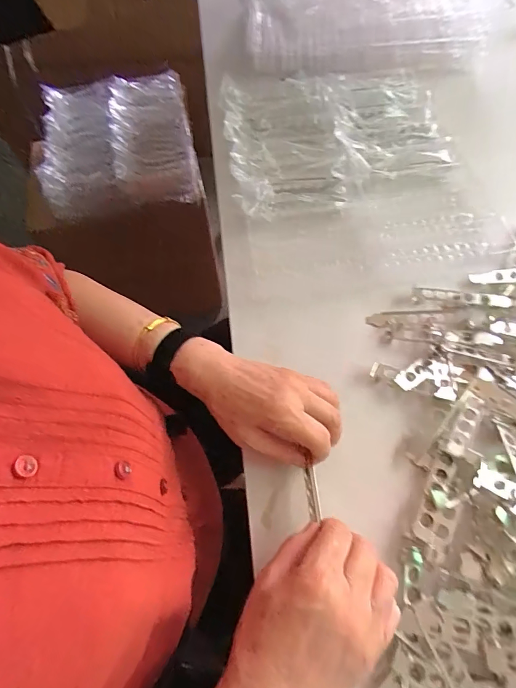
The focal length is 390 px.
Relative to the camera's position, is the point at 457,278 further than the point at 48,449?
Yes

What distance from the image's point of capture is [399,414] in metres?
0.42

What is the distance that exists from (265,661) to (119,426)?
0.18 metres

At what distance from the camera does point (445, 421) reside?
1.326ft

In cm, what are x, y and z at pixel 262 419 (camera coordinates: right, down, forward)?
(0.4, 6.7, 34.7)

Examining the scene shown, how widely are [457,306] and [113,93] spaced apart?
38.40 inches

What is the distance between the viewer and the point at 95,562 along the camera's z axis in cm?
21.7

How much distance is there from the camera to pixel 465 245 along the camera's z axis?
1.722 ft

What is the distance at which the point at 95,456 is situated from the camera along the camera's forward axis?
0.25 meters

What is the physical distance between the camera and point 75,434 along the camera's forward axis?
0.25 m

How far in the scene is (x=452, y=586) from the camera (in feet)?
1.06

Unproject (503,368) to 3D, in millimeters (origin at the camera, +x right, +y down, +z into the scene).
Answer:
(271, 27, 433)

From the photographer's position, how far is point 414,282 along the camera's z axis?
1.644 feet

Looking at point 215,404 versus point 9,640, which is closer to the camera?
point 9,640

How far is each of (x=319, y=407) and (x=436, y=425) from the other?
137mm

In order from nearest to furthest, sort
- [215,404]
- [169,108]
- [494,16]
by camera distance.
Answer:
[215,404] → [494,16] → [169,108]

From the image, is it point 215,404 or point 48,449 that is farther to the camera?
point 215,404

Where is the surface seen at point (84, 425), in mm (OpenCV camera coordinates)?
(-113, 53, 256)

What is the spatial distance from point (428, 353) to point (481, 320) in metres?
0.09

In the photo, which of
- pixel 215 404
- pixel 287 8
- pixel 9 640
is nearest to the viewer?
pixel 9 640

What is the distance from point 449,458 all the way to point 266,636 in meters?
0.24

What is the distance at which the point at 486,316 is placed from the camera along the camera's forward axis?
46.9 cm

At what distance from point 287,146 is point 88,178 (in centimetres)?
48.9
